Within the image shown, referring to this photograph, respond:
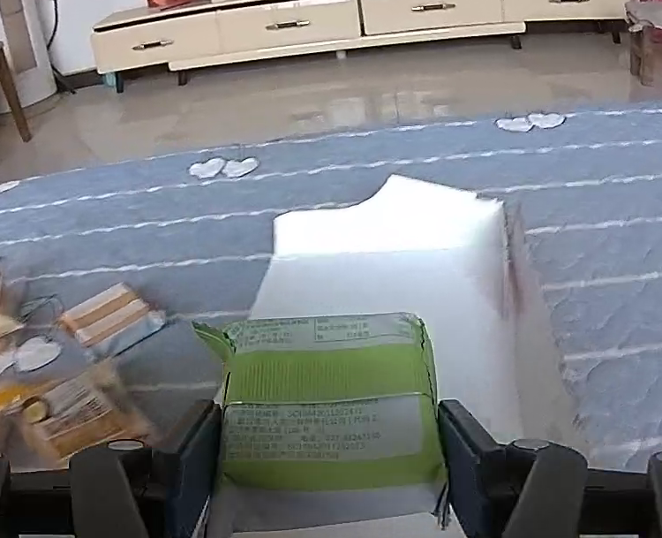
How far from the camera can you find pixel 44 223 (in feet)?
1.819

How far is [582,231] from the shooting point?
16.53 inches

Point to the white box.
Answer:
(409, 262)

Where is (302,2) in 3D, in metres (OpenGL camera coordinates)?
(-0.116, 1.085, -2.544)

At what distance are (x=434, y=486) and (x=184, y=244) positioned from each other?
0.395 meters

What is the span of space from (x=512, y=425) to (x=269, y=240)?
0.238m

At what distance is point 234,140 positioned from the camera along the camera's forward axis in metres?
2.149

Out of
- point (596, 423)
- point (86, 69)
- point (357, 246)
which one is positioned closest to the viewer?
point (596, 423)

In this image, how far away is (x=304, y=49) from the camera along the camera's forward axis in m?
2.653

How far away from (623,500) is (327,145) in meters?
0.529

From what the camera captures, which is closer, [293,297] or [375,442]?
[375,442]

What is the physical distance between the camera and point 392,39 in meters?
2.584

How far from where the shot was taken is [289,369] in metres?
0.130

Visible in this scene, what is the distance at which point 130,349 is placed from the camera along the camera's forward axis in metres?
0.383

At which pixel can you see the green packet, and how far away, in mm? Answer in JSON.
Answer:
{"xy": [330, 398], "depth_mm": 125}

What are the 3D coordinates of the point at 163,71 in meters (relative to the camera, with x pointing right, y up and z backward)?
(-0.798, 0.942, -2.991)

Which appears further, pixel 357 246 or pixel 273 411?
pixel 357 246

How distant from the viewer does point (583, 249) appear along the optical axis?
40.2 cm

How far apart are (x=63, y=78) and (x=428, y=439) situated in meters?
3.364
